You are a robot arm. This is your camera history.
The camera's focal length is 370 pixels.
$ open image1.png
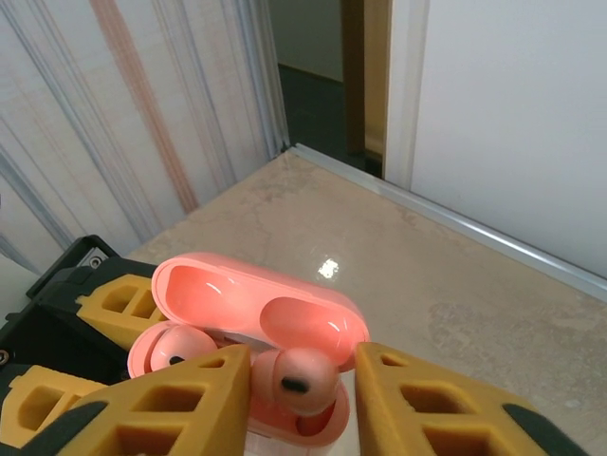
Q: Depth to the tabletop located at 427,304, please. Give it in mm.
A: 513 millimetres.
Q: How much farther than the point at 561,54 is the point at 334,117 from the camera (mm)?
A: 2038 millimetres.
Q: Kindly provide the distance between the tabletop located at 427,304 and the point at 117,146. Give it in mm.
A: 558 millimetres.
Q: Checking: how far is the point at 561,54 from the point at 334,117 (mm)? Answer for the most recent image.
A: 2107 millimetres.
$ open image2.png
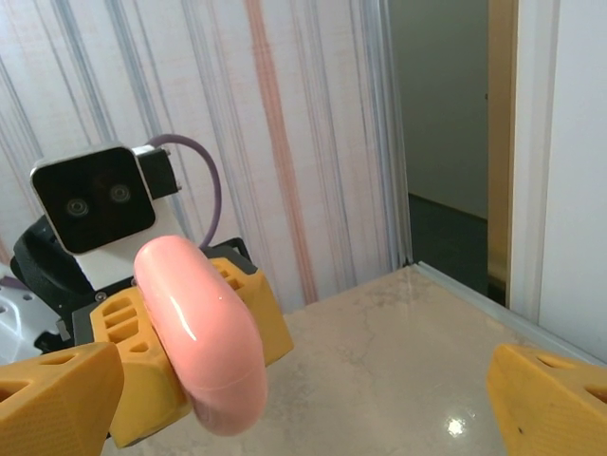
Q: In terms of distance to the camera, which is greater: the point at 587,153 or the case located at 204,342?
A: The point at 587,153.
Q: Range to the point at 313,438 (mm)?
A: 500 millimetres.
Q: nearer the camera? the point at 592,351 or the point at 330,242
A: The point at 592,351.
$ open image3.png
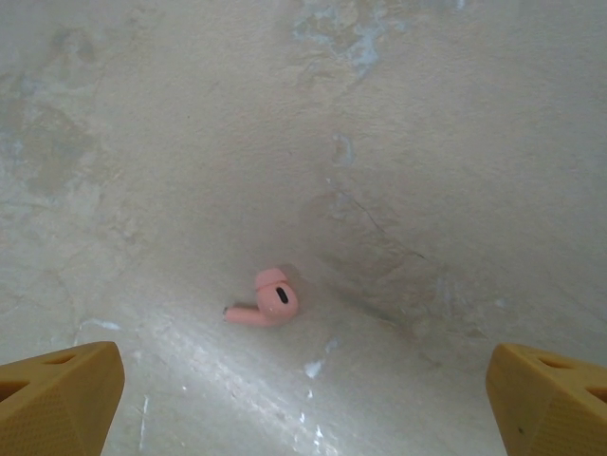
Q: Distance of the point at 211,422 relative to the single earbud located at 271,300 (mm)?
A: 62 millimetres.
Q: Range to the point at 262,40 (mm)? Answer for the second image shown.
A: 678 millimetres.
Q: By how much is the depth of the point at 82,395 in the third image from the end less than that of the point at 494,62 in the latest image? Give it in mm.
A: 41 millimetres.
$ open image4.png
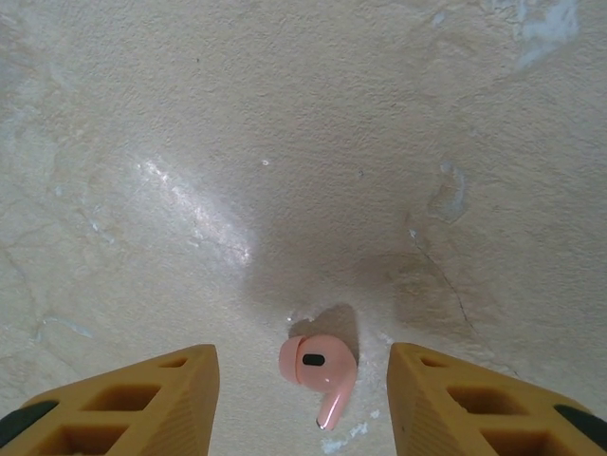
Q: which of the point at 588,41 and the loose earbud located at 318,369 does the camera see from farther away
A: The loose earbud located at 318,369.
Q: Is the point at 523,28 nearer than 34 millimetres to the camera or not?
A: No.
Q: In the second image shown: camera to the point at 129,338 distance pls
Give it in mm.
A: 117 millimetres.
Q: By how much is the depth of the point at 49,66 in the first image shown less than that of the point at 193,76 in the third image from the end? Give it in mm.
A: 140 millimetres.
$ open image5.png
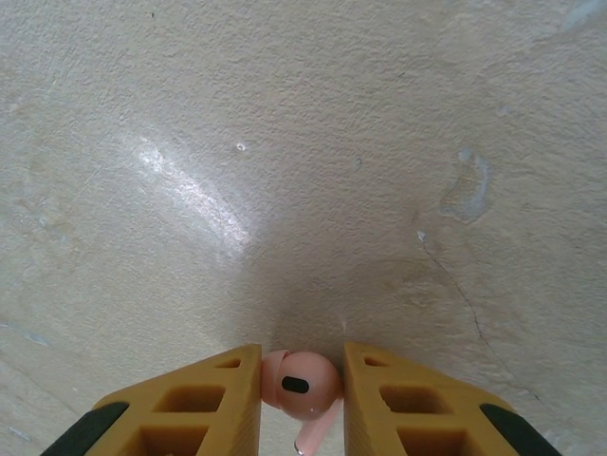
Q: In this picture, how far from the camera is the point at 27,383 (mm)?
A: 124 millimetres.
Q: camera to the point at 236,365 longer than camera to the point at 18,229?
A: No.
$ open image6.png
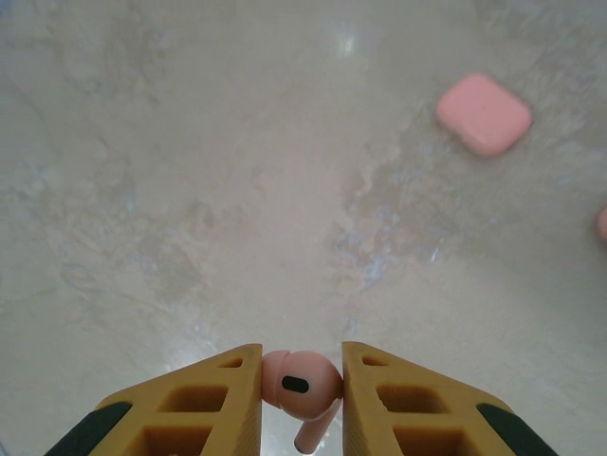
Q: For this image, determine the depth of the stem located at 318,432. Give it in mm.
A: 101 millimetres.
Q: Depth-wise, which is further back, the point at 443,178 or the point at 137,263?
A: The point at 137,263.
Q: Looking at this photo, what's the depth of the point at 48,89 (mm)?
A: 398 millimetres.
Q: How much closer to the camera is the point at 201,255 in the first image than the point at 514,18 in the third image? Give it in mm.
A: 45 millimetres.
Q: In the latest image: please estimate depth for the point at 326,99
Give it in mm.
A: 312 millimetres.
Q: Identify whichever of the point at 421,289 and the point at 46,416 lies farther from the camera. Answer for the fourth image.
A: The point at 421,289.
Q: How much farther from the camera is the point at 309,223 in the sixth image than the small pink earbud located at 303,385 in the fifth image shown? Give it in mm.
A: 204 millimetres.
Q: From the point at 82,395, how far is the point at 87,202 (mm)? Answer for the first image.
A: 620 millimetres.
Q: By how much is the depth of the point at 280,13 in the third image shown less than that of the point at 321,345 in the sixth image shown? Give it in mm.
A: 97 millimetres.
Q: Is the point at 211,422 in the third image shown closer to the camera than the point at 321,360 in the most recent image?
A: No.
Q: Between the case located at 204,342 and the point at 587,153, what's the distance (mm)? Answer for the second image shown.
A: 628 millimetres.
